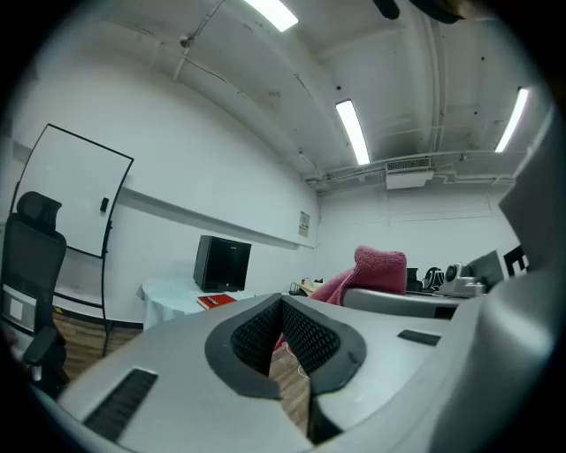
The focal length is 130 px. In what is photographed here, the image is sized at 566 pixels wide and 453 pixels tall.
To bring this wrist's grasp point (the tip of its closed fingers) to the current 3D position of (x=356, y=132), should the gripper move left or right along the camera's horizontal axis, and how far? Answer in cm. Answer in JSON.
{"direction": "right", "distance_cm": 96.0}

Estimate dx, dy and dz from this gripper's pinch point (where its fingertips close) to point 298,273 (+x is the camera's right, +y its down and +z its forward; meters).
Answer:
(0.360, 1.025, 2.837)

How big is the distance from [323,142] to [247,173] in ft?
4.921

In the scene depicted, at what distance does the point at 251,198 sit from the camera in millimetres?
1909

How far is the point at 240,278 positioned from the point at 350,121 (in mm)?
2148

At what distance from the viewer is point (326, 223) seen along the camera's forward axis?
11.271 ft

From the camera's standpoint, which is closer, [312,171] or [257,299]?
[257,299]

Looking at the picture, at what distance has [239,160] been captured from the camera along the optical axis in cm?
173.0

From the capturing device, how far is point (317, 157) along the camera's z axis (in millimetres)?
2525

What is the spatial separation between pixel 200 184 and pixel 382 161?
2925 mm

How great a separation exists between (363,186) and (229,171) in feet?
10.052

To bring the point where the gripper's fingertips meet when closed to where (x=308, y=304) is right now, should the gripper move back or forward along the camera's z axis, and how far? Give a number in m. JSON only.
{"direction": "back", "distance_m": 0.019}

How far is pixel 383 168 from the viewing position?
2.233 meters

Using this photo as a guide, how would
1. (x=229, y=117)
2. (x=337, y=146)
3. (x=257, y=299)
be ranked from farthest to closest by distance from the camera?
(x=337, y=146)
(x=229, y=117)
(x=257, y=299)

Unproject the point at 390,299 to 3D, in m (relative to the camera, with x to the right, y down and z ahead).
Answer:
(0.075, 0.051, 0.071)

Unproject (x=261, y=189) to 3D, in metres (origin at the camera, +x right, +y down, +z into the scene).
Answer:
(-0.333, -0.588, 2.052)

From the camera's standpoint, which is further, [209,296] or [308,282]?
[308,282]

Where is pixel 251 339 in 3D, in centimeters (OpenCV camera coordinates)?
(-1.9, 6.9, 6.6)

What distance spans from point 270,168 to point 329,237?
221.0cm

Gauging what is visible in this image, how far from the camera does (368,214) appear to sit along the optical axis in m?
2.862

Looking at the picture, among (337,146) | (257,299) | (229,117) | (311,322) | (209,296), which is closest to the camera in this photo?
(311,322)

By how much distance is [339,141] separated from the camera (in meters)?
1.997

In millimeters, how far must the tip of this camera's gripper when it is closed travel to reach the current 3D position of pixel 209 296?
968

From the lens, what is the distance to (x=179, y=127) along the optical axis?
42.59 inches

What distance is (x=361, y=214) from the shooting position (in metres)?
2.965

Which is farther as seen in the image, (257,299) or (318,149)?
(318,149)

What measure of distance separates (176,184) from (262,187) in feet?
4.036
